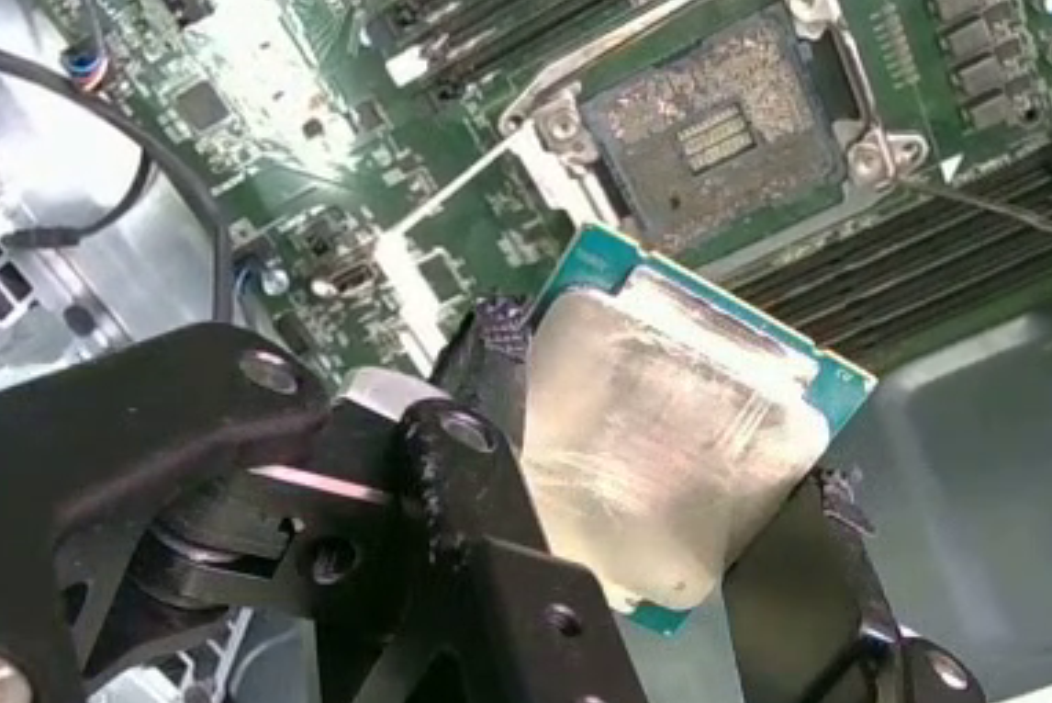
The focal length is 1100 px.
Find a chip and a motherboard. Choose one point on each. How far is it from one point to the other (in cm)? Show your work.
Chip: at (711, 139), depth ≈ 29.9 cm
Motherboard: at (830, 78), depth ≈ 28.8 cm
Difference across the image ≈ 3.3 cm
Depth difference = 29.9 - 28.8 = 1.1 cm
Total distance = √(difference across the image² + depth difference²) = √(3.3² + 1.1²) = 3.5 cm
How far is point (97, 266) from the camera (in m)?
0.340
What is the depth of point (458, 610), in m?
0.088
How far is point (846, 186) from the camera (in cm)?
30.5
